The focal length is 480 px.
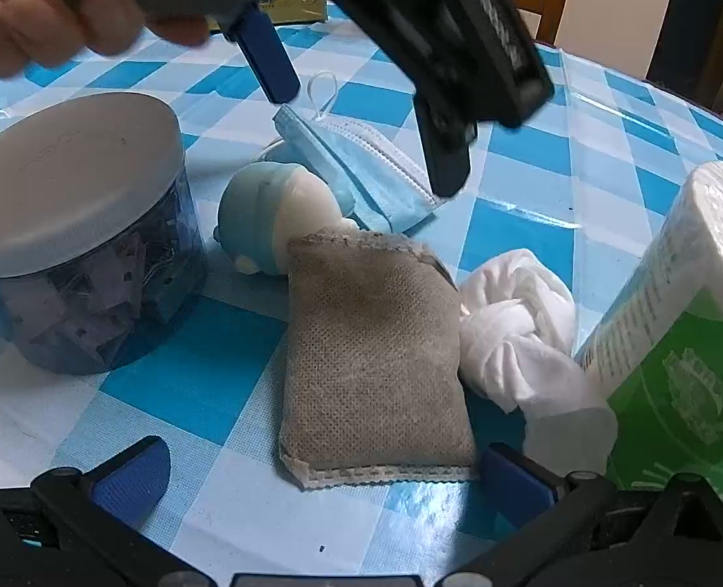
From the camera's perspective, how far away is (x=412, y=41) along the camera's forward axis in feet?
0.394

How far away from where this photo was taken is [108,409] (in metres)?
0.151

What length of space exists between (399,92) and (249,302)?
0.708 ft

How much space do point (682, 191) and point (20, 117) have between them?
0.425 metres

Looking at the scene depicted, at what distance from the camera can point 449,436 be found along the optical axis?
14.3 cm

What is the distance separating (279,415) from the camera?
15.7cm

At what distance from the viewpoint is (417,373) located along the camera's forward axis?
0.148 m

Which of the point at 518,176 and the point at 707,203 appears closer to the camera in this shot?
the point at 707,203

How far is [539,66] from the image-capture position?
4.15 inches

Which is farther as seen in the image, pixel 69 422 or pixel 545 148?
pixel 545 148

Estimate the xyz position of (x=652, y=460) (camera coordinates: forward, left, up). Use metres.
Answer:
(0.106, -0.079, -0.042)

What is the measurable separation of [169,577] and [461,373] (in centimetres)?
11.8

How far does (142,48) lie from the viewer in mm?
392

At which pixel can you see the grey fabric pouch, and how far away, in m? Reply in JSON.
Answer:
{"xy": [376, 362], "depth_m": 0.148}

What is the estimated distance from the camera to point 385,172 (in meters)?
0.214

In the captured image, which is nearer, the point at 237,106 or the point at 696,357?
the point at 696,357

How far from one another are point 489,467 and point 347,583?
85mm

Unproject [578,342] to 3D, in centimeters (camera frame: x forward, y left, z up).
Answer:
(18.8, -9.1, -1.9)
